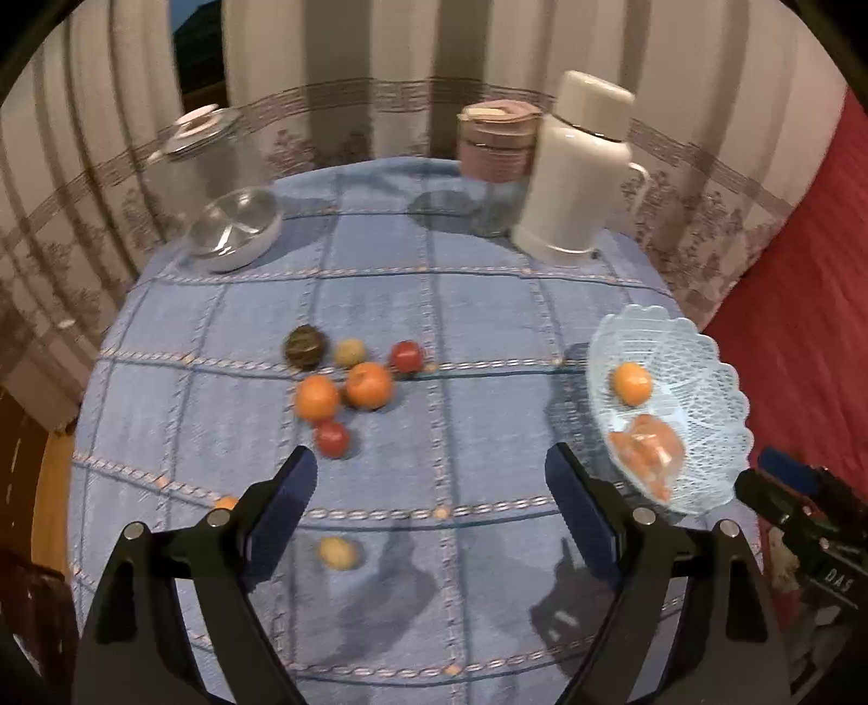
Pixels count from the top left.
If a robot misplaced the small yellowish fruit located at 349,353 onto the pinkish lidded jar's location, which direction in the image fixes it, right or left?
left

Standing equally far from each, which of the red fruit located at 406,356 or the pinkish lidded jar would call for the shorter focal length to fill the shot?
the pinkish lidded jar

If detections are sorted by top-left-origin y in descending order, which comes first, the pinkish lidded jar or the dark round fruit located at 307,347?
the dark round fruit

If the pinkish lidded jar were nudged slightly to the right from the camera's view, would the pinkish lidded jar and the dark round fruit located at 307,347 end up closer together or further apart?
further apart

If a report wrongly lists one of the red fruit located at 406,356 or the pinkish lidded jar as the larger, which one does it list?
the red fruit

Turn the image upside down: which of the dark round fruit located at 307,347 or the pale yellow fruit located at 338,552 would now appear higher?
the pale yellow fruit

